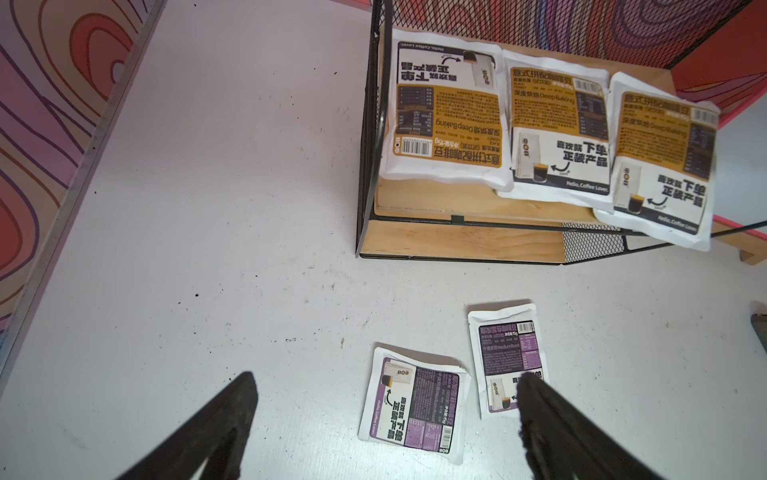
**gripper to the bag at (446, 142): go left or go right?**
Right for the bag at (446, 142).

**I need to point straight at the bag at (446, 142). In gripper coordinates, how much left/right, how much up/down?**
It's 4.3 cm right and 5.8 cm up.

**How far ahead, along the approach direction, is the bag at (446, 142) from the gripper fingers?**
Around 13.5 cm to go.

